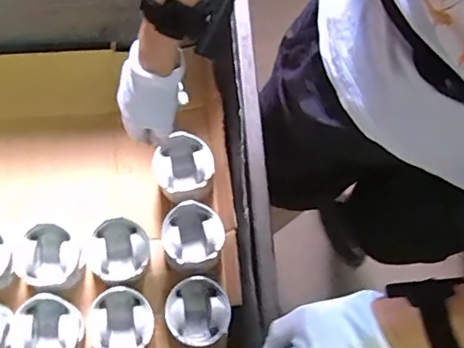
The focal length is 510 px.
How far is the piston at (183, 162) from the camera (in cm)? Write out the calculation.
Edges: (182, 130), (182, 192)
Physical size ≈ 9.7 cm
Size in the image = 192 - 130 = 62 px
Distance = focal length × physical size / size in the image = 510 × 9.7 / 62 = 79.8 cm
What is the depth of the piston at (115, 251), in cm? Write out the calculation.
Edges: (117, 217), (117, 285)
Physical size ≈ 10.3 cm
Size in the image = 285 - 217 = 68 px
Distance = focal length × physical size / size in the image = 510 × 10.3 / 68 = 77.2 cm
